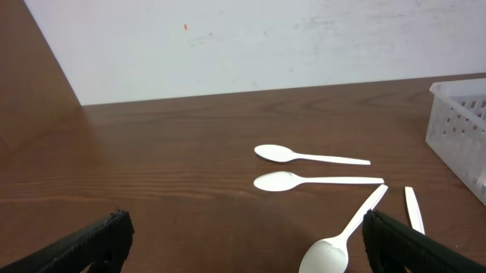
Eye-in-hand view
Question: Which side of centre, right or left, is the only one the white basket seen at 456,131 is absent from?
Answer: left

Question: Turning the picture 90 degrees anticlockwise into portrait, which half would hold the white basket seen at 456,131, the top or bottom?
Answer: top

